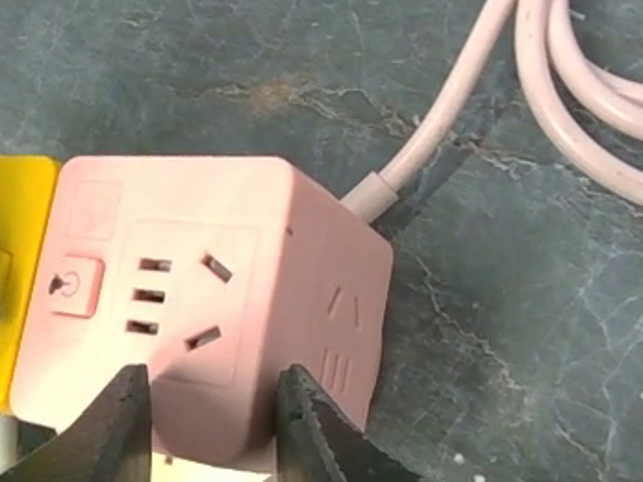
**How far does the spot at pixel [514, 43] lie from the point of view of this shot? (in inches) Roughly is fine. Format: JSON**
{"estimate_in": 9}

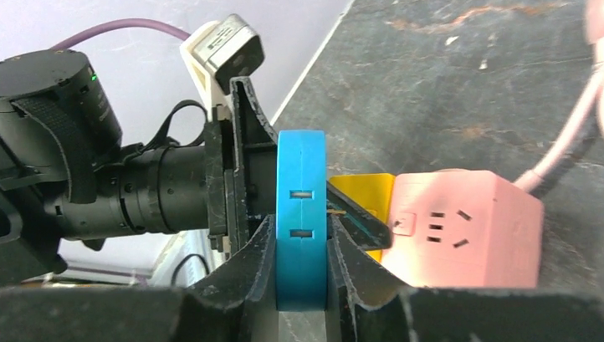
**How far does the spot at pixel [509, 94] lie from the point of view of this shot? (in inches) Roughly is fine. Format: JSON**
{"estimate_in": 10}

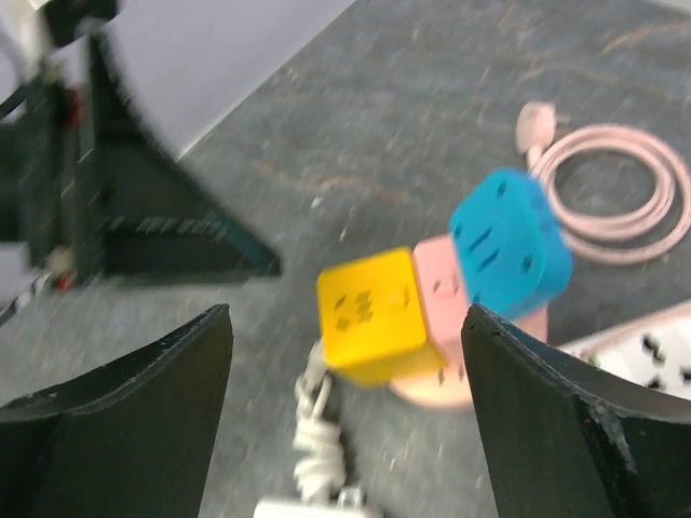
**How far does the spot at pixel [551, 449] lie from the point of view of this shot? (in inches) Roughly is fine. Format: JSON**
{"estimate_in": 3}

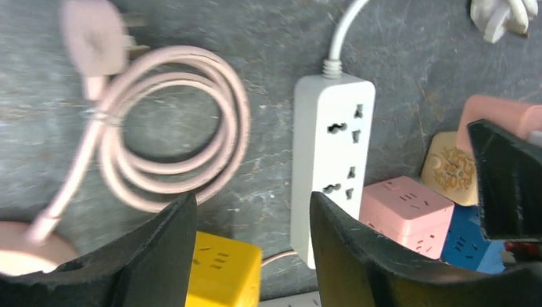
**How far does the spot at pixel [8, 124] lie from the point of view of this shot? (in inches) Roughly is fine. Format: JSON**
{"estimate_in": 7}

